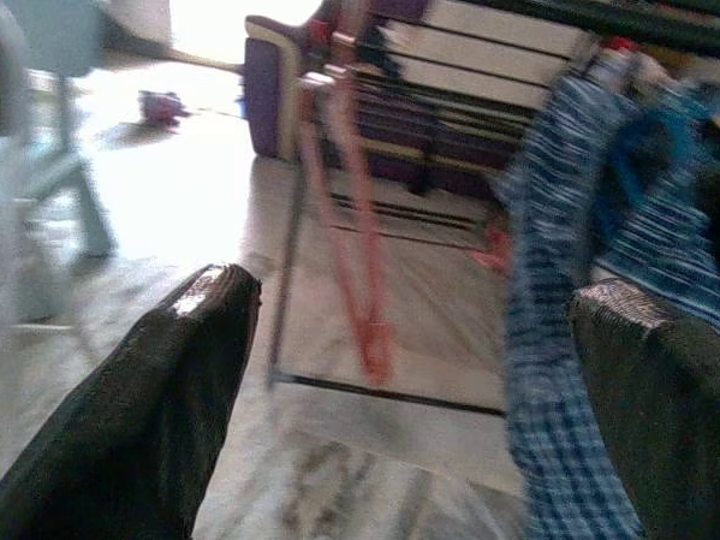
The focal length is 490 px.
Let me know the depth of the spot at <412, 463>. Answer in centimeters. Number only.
91.3
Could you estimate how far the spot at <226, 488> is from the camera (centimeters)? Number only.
82.2
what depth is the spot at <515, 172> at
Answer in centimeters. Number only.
49.6
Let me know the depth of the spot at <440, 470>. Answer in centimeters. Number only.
90.9
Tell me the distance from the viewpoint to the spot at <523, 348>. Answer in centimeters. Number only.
45.9
